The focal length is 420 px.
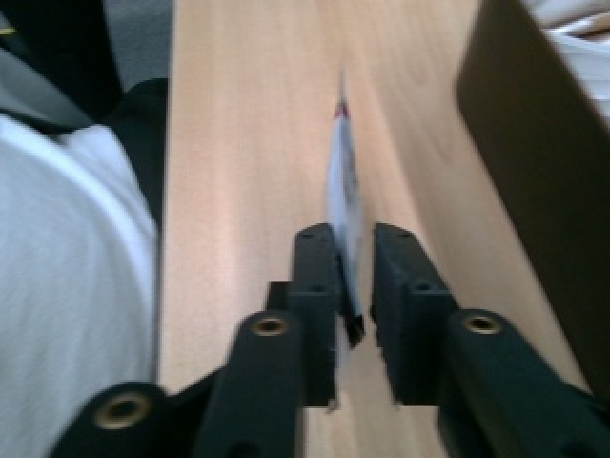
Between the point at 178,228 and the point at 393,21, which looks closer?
the point at 178,228

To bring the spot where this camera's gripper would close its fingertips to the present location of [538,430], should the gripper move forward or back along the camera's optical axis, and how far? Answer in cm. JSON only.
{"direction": "back", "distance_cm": 6.5}

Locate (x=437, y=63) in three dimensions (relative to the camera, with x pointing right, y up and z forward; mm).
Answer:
(68, 84, 209)

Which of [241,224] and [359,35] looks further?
[359,35]

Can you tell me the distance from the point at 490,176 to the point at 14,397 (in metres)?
0.182

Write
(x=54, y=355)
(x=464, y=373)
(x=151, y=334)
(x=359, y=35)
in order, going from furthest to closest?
(x=359, y=35)
(x=151, y=334)
(x=54, y=355)
(x=464, y=373)

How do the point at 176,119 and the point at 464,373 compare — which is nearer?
the point at 464,373

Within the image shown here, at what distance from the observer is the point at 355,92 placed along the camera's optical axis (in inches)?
8.00

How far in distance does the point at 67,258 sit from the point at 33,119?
162mm

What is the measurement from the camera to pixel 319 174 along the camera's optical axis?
181 millimetres

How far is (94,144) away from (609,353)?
9.90 inches

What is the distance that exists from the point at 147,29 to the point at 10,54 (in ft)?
3.379

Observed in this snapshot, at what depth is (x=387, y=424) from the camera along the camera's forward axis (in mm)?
131

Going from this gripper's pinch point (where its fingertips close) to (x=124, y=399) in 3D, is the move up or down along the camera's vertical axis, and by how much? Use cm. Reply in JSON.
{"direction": "down", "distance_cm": 1.7}

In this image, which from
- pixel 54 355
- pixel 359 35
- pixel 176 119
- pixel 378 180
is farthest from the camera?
pixel 359 35

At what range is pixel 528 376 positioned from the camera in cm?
5.5

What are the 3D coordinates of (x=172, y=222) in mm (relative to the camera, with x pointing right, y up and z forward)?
(-55, 3, 174)

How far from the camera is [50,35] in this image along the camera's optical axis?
1.024 feet

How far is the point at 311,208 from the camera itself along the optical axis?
0.567ft

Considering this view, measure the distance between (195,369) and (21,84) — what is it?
22.8 cm

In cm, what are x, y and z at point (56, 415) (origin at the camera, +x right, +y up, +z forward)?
(-6.9, -5.2, 11.7)

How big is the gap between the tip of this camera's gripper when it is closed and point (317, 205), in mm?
64

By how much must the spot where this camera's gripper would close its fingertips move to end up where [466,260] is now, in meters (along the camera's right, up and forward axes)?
(0.050, -0.006, 0.045)

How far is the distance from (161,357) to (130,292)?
0.026 meters

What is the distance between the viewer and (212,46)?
22.6cm

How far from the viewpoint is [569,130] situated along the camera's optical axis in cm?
12.0

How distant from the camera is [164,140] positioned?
23.9cm
